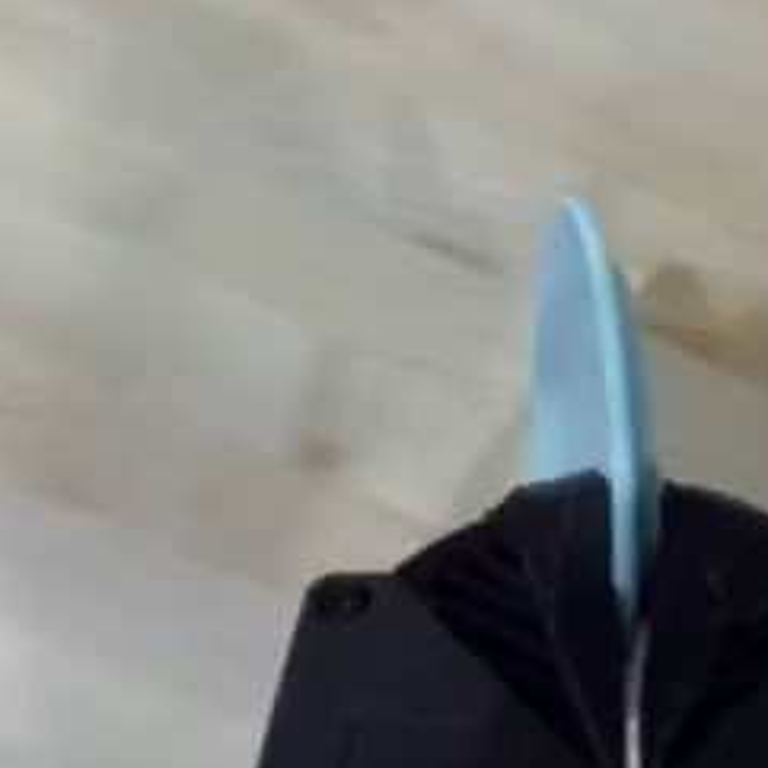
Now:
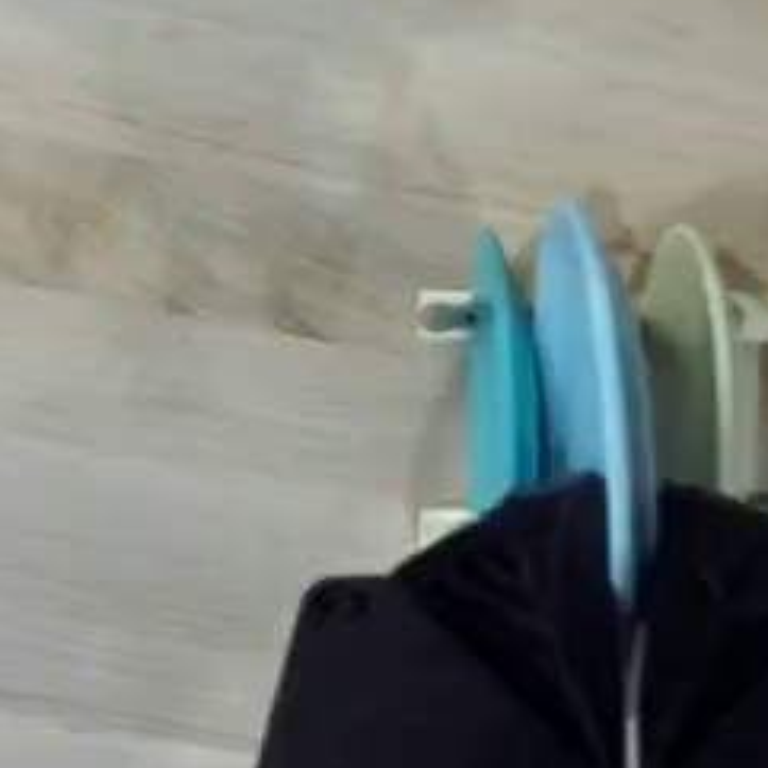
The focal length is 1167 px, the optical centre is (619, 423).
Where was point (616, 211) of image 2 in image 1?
out of view
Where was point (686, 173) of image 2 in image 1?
out of view
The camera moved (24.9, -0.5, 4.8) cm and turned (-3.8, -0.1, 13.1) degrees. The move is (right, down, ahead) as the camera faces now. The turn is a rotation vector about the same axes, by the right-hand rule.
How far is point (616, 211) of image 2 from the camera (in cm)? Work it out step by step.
In image 1: out of view, so can't triangulate
Estimated depth ≈ 36.8 cm
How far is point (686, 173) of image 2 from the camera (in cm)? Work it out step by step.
In image 1: out of view, so can't triangulate
Estimated depth ≈ 36.7 cm
